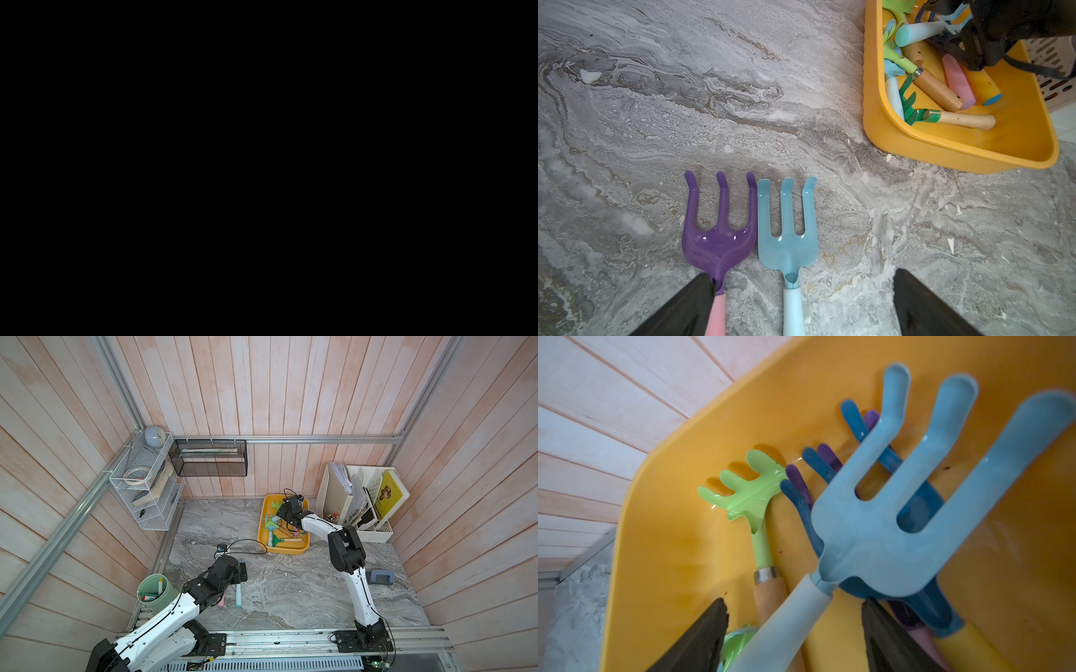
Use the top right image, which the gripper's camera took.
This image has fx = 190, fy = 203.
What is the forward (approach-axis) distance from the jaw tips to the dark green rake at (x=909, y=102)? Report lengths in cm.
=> Looks like 22.9 centimetres.
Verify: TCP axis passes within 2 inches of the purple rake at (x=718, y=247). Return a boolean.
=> false
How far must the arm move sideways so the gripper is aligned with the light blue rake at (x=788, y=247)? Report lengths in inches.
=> About 0.6 inches left, I think.
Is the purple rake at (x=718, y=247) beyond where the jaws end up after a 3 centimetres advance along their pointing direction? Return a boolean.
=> true
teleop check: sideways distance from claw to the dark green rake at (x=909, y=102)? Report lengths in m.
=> About 0.158 metres right, I think.
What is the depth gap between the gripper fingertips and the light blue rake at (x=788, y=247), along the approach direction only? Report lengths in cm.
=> 8.0 centimetres.
